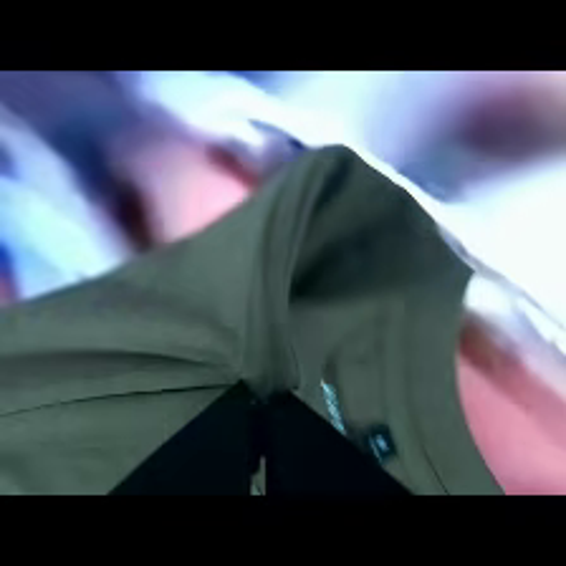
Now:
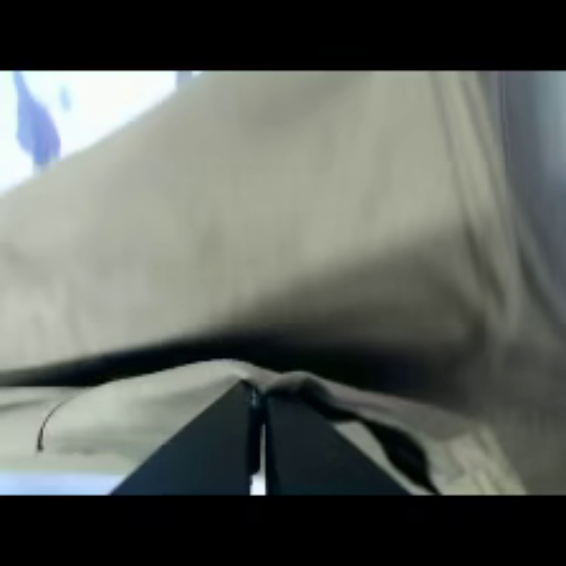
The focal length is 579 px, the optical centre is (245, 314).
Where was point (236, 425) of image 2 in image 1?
on the gripper
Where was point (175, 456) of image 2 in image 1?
on the gripper
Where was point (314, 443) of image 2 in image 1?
on the gripper
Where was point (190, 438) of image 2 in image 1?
on the gripper
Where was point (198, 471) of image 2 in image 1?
on the gripper
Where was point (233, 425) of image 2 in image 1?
on the gripper
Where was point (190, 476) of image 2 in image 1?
on the gripper
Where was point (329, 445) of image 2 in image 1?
on the gripper
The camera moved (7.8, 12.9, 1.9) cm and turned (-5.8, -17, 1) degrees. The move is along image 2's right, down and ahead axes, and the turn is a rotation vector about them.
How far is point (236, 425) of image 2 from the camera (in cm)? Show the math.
Same point in image 1: it moves with the camera, so can't triangulate
Depth by eye ≈ 12.8 cm
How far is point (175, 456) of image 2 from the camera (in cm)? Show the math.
Same point in image 1: it moves with the camera, so can't triangulate
Depth by eye ≈ 11.3 cm
